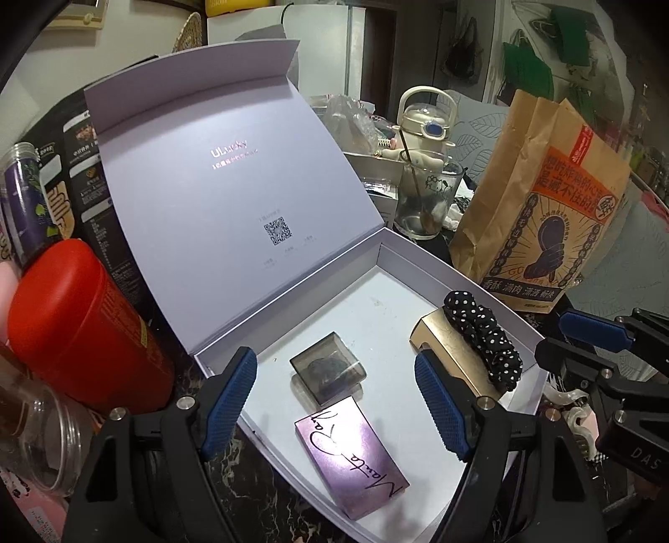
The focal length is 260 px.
Taking depth into account, the black polka-dot scrunchie located at x=484, y=327 and the brown paper bag located at x=543, y=217 are 121 mm apart.
The gold bar box located at x=455, y=354 lies at roughly 187 mm from the camera.
Judging by eye, the black polka-dot scrunchie located at x=484, y=327 is 177 mm from the camera.
The 3D distance between the gold bar box located at x=455, y=354 and the spoon located at x=428, y=221 comes to 203 mm.
Measured from the camera, the surface at x=322, y=178 is 232 mm away.
